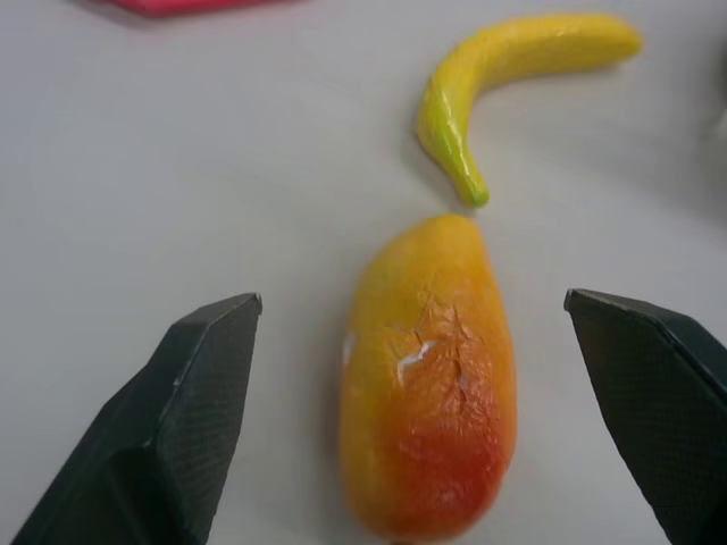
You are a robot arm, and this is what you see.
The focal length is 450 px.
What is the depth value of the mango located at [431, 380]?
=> I'd estimate 0.113 m.
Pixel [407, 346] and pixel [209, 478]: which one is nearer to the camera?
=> Pretty sure it's pixel [209, 478].
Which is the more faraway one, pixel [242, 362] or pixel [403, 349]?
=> My answer is pixel [403, 349].
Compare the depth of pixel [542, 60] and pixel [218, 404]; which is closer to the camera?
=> Pixel [218, 404] is the nearer one.
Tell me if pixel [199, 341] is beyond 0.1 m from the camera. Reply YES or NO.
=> NO
